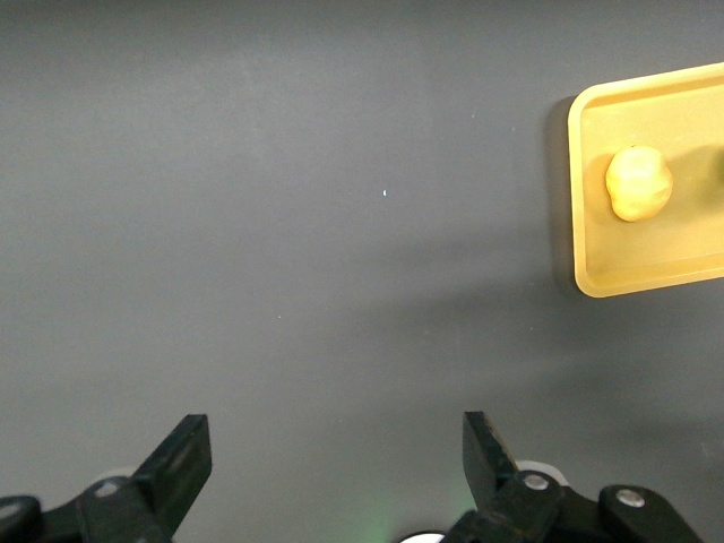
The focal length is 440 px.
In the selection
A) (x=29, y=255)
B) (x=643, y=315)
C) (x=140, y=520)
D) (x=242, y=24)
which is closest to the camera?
(x=140, y=520)

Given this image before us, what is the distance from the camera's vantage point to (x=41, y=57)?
50.8 centimetres

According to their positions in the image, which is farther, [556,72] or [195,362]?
[195,362]

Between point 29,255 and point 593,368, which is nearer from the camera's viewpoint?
point 29,255

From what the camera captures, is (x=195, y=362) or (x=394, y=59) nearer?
(x=394, y=59)

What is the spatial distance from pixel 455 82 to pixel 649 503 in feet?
1.699

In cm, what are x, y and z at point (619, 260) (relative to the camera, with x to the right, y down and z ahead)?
(34.0, -2.1, 58.3)

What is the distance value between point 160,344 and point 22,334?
7.35 inches

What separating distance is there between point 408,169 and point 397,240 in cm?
9.1

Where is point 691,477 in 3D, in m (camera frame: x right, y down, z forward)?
(0.508, 0.314, 0.677)

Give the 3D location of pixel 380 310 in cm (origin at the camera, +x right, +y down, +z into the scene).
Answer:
(2.1, 4.6, 59.7)

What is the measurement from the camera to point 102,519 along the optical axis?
0.093 metres

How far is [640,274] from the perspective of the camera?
0.578m

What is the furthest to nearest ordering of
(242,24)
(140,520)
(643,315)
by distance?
(643,315), (242,24), (140,520)

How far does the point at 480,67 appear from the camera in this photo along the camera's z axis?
52.1 cm

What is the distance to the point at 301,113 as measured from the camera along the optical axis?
53.1 centimetres

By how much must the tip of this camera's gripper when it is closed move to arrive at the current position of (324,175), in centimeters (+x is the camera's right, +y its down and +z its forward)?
(-4.2, -18.8, 38.6)

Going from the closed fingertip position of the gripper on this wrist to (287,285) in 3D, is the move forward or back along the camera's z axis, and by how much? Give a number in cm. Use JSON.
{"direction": "forward", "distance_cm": 42.2}

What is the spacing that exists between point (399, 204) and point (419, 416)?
309mm

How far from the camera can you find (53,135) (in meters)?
0.530

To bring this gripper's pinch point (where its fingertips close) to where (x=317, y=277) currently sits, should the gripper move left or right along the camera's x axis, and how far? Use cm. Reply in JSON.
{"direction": "left", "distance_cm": 5.4}

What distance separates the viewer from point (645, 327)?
2.008ft

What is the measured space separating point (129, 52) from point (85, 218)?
211 mm

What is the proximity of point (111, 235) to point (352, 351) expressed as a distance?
1.151 ft

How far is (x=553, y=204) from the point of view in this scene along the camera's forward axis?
1.854 feet

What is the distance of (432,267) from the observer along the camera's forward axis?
0.584 m

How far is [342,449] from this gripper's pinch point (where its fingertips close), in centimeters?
52.6
